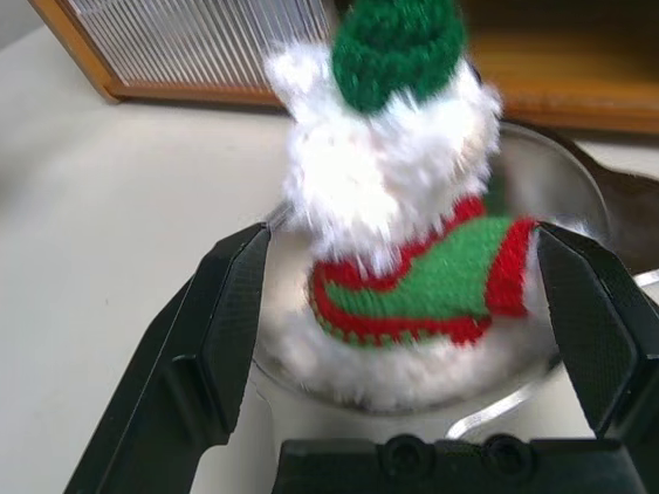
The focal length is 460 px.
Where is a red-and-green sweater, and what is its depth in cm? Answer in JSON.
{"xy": [455, 280], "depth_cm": 13.6}
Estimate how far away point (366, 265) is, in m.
0.138
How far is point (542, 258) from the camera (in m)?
0.107
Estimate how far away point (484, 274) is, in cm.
13.4
